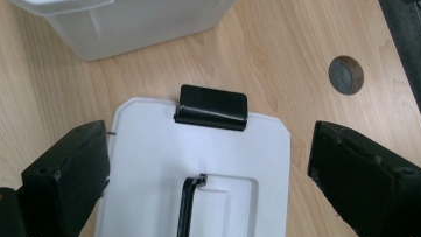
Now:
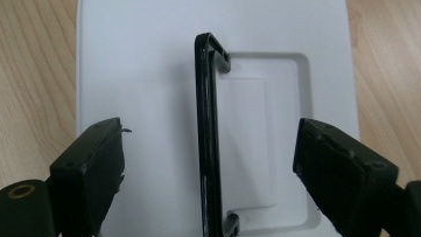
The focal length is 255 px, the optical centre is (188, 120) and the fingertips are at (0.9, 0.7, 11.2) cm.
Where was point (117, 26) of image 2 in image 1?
[136, 147]
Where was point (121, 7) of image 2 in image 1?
[141, 135]
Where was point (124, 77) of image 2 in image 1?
[134, 184]
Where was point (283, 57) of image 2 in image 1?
[243, 178]
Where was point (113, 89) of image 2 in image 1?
[125, 191]
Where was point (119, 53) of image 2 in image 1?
[134, 165]
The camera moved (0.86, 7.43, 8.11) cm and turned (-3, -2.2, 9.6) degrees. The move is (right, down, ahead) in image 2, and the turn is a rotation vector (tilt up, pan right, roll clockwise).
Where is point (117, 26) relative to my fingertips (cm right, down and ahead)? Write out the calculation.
Match in image 1: (136, 147)
Lens distortion: small
With the camera's turn undone = (136, 147) rotated by (3, 2.2, -9.6) degrees = (150, 141)
Parallax in y = 141 - 26 = 115 px
Pixels from centre = 141 - 120 = 21 px
Depth = (focal length × move down - pixels from centre × move ahead) / parallax = (255 × 7.43 - 21 × 8.11) / 115 = (1894.65 - 170.31) / 115 = 1724.34 / 115 = 15.0 cm
Right of the camera = (x - centre x) × depth / focal length = (117 - 188) × 15.0 / 255 = -4.2 cm
Down from the camera = (y - centre y) × depth / focal length = (26 - 120) × 15.0 / 255 = -5.5 cm
From the fingertips = (right, down, depth) - fingertips = (-4.2, -5.5, 15.0) - (0.9, 0.7, 11.2) = (-5.1, -6.2, 3.8) cm
Between the fingers? no
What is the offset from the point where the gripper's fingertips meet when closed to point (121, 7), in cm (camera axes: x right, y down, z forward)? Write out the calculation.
Match in image 1: (141, 135)
Lens distortion: small
With the camera's turn undone = (141, 135) rotated by (3, 2.2, -9.6) degrees = (153, 128)
Parallax in y = 128 - 7 = 121 px
Pixels from centre = 128 - 120 = 8 px
Depth = (focal length × move down - pixels from centre × move ahead) / parallax = (255 × 7.43 - 8 × 8.11) / 121 = (1894.65 - 64.88) / 121 = 1829.77 / 121 = 15.1 cm
Right of the camera = (x - centre x) × depth / focal length = (121 - 188) × 15.1 / 255 = -4.0 cm
Down from the camera = (y - centre y) × depth / focal length = (7 - 120) × 15.1 / 255 = -6.7 cm
From the fingertips = (right, down, depth) - fingertips = (-4.0, -6.7, 15.1) - (0.9, 0.7, 11.2) = (-4.9, -7.4, 3.9) cm
Between the fingers? no
